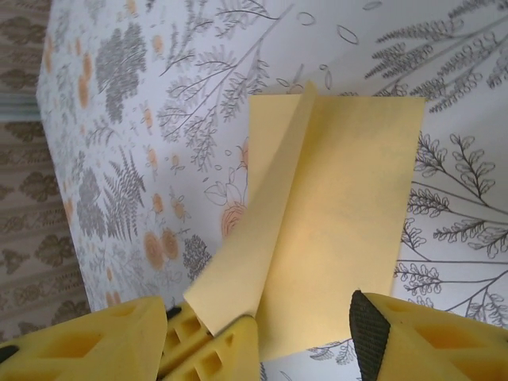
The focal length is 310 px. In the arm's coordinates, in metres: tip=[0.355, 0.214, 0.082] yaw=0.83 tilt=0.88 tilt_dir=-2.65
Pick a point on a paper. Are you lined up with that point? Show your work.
Paper: at (343, 212)
Going straight down, the gripper lands at: (373, 250)
Offset right in the image ≈ -0.016 m
Offset up in the image ≈ 0.016 m
Image right, in the arm's axes = (cos(yaw), sin(yaw)) = (cos(0.83), sin(0.83)) = (0.675, 0.738)
Image up, in the arm's axes = (-sin(yaw), cos(yaw)) = (-0.738, 0.675)
Move = offset right × image right + offset up × image up = -0.016 × (0.675, 0.738) + 0.016 × (-0.738, 0.675) = (-0.023, -0.001) m
Target = tip + move = (0.355, 0.214) + (-0.023, -0.001) = (0.332, 0.213) m
Distance to move = √((-0.023)² + (-0.001)²) = 0.023 m
Lined up (within 0.02 m)? 0.023 ≥ 0.02, so no
